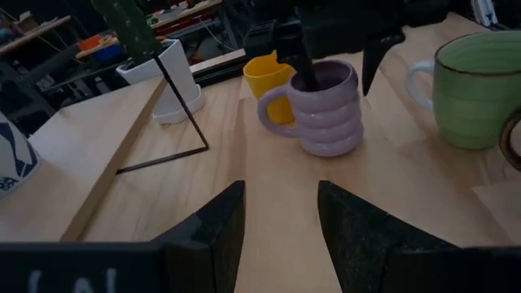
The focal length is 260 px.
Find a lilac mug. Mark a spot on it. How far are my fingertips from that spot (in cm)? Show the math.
Where the fingertips would meet: pixel (286, 195), depth ≈ 11.0 cm
Lilac mug: pixel (323, 110), depth ≈ 30.3 cm
Ahead = object depth - fingertip depth = 30.3 - 11.0 = 19.3 cm
Right of the fingertips ≈ 6.0 cm
Down from the fingertips ≈ -6.4 cm
Total distance = √(ahead² + right² + down²) = √(19.3² + 6.0² + (-6.4)²) = 21.2 cm
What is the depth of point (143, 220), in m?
0.384
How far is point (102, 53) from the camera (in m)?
2.740
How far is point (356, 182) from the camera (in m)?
0.316
